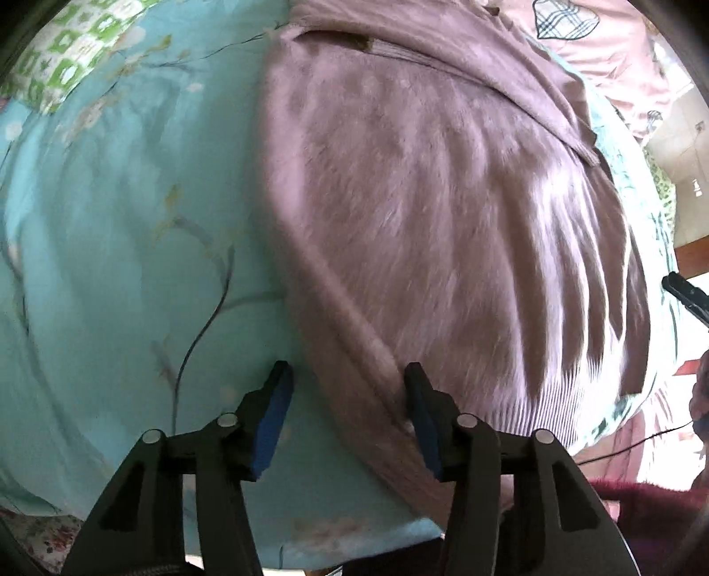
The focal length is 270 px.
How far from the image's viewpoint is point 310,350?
0.399ft

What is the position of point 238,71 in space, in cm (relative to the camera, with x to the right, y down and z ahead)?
(-8.3, -16.7, 14.0)

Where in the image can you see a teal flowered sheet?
(111,266)

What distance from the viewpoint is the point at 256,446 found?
65 millimetres

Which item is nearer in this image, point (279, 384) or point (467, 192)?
point (279, 384)

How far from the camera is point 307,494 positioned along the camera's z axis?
10.8 centimetres

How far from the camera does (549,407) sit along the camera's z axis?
0.414 feet

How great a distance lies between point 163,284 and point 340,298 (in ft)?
0.29

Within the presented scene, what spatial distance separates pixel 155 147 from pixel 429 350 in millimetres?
200

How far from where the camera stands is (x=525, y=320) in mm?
137

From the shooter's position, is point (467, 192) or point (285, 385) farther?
point (467, 192)

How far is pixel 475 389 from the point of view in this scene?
0.12 m

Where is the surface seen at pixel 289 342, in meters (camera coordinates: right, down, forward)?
(-0.027, 0.023, 0.121)

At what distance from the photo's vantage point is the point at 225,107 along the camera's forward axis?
0.13m

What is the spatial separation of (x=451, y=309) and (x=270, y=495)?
133mm

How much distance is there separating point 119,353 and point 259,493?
0.10m

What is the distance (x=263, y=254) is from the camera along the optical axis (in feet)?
0.41
